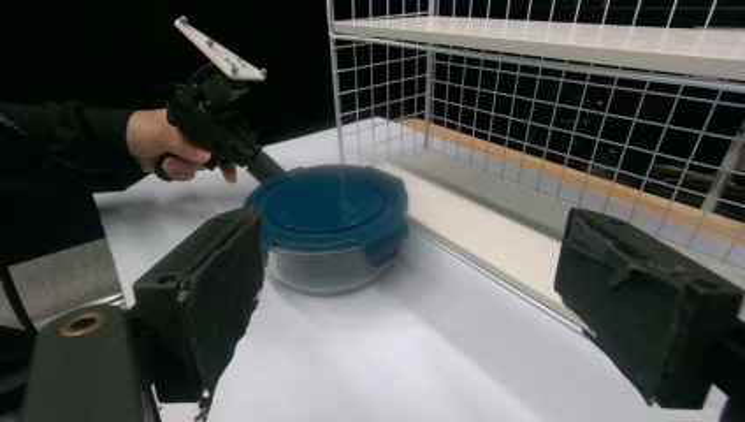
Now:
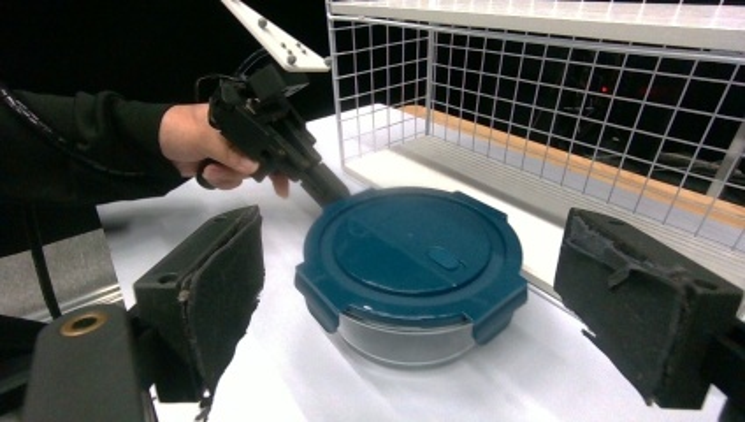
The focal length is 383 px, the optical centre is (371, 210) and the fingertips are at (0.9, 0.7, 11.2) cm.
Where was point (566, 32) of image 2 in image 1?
[558, 55]
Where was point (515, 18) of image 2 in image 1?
[510, 42]
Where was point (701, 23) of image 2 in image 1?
[684, 50]
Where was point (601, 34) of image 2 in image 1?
[591, 58]
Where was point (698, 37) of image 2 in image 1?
[682, 64]
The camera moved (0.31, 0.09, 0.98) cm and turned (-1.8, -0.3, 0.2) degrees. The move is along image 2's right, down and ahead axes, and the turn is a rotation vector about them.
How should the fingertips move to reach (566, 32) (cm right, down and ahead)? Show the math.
In image 1: (558, 55)
Lens distortion: small
Corrected for the turn = (558, 55) rotated by (1.8, 0.3, -0.2) degrees = (562, 40)
Parallax in y = 40 - 32 = 8 px, too small to triangulate
Depth by eye: about 22.5 cm
Right of the camera: about 11.6 cm
Down from the camera: about -10.6 cm
From the fingertips = (right, down, depth) - fingertips = (11.6, -10.6, 22.5) - (0.9, 0.7, 11.2) = (10.7, -11.3, 11.3) cm
Between the fingers? no
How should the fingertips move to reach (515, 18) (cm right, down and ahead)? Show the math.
In image 1: (510, 42)
Lens distortion: small
Corrected for the turn = (510, 42) rotated by (1.8, 0.3, -0.2) degrees = (514, 27)
Parallax in y = 27 - 18 = 9 px, too small to triangulate
Depth by eye: about 24.6 cm
Right of the camera = (x - centre x) * depth / focal length = (515 - 371) * 24.6 / 383 = 9.2 cm
Down from the camera = (y - centre y) * depth / focal length = (18 - 210) * 24.6 / 383 = -12.3 cm
From the fingertips = (right, down, depth) - fingertips = (9.2, -12.3, 24.6) - (0.9, 0.7, 11.2) = (8.3, -13.0, 13.4) cm
Between the fingers? no
